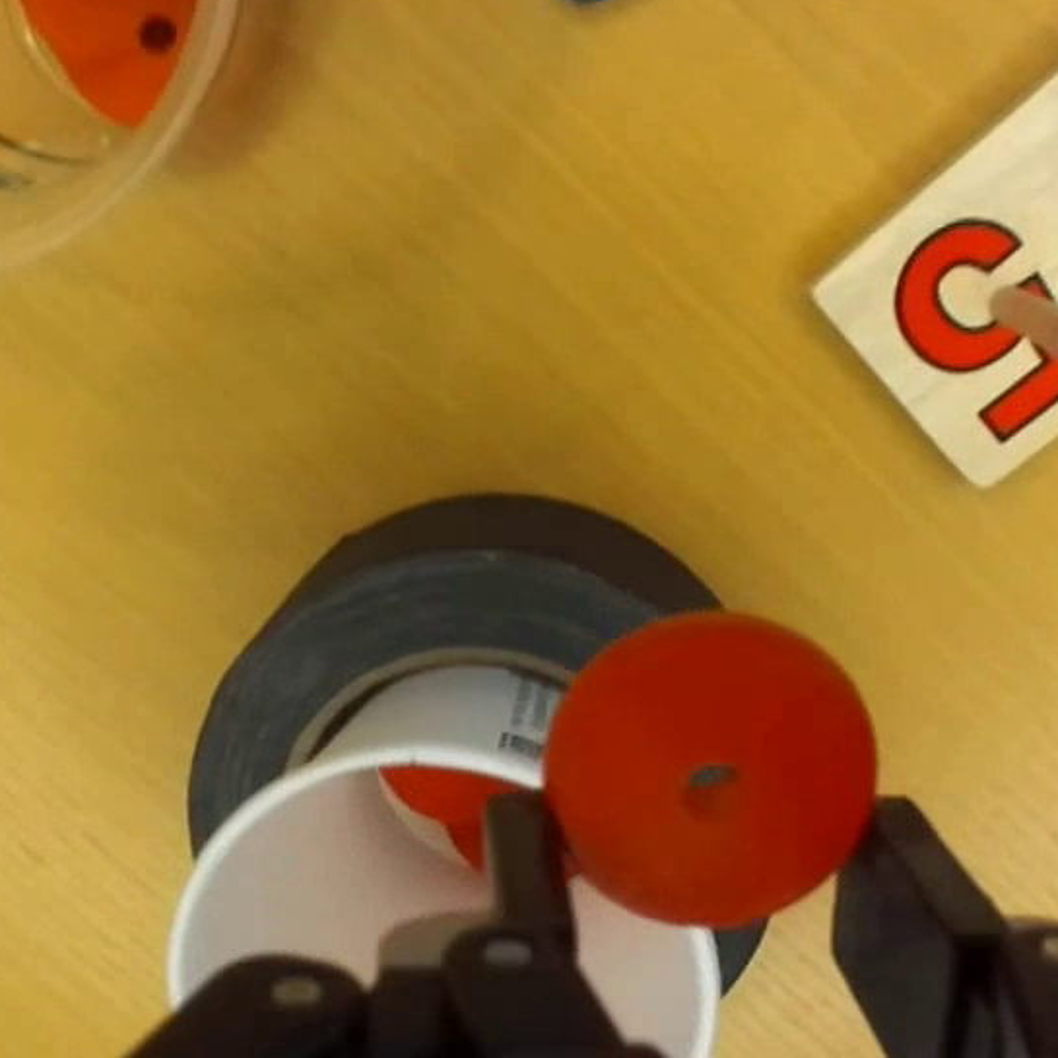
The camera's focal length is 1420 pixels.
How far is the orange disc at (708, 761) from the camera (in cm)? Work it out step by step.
True size ≈ 3.5 cm
Edges: (642, 629), (781, 907)
Size in pixels = √((781 - 642)² + (907 - 629)²) = 311 px
Distance from the camera = focal length × true size / size in pixels = 1420 × 3.5 / 311 = 16.0 cm
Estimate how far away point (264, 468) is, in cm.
31.5
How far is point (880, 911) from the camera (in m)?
0.157
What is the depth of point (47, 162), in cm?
24.7
